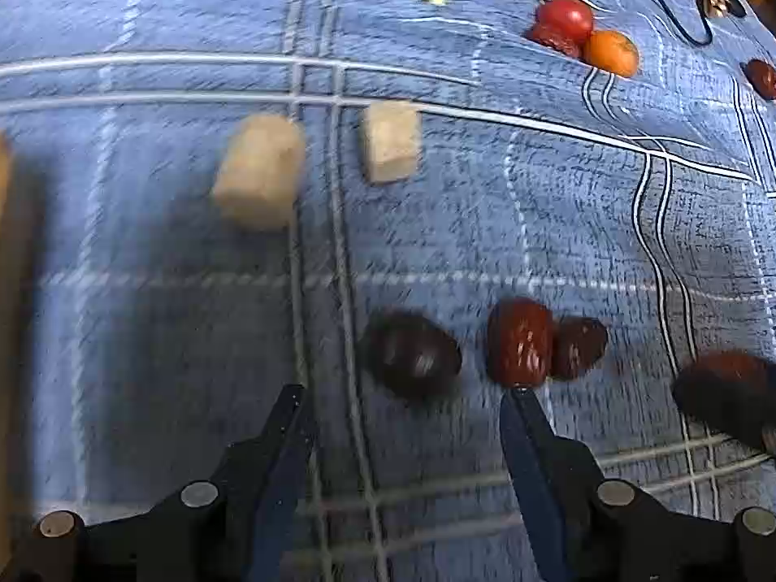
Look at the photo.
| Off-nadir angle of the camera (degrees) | 26 deg |
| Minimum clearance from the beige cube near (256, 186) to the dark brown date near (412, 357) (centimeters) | 4 cm |
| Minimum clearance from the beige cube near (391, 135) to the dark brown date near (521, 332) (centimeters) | 5 cm |
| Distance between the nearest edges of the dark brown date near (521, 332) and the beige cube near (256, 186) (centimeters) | 7 cm |
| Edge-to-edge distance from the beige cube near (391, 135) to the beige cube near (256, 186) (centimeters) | 2 cm |
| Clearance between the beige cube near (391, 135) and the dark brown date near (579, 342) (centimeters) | 7 cm |
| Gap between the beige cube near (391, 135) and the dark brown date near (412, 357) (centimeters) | 5 cm |
